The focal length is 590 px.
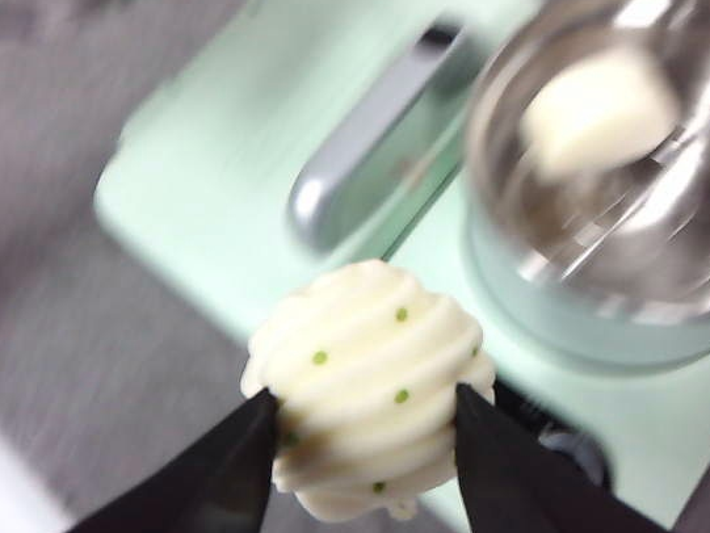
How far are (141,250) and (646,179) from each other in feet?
0.86

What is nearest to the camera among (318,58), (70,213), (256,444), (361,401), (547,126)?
(256,444)

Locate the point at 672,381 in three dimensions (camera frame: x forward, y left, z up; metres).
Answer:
(0.281, -0.151, -0.055)

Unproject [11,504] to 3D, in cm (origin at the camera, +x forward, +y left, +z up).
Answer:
(37.4, 21.5, -14.9)

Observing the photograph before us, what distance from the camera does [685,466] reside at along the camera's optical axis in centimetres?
26.6

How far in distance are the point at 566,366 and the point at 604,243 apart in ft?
0.21

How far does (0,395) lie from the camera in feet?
1.33

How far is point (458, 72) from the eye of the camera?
0.31m

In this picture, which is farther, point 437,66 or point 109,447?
point 109,447

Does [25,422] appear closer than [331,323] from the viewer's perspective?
No

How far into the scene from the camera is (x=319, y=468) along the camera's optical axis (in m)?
0.12

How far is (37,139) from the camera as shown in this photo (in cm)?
49.4

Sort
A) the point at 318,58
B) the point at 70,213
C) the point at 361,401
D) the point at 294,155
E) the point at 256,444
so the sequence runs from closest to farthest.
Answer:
the point at 256,444 → the point at 361,401 → the point at 294,155 → the point at 318,58 → the point at 70,213

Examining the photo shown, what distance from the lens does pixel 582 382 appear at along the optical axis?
0.944 ft

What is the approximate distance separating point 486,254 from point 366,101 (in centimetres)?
9.5

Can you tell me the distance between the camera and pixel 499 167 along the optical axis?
0.890 feet

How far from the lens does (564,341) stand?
26.9 cm

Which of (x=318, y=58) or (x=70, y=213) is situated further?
(x=70, y=213)

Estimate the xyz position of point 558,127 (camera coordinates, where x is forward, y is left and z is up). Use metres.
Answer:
(0.269, -0.092, 0.063)

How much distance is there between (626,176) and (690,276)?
0.05m

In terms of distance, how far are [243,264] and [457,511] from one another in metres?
0.16

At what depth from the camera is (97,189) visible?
351mm

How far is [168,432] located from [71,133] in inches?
10.58
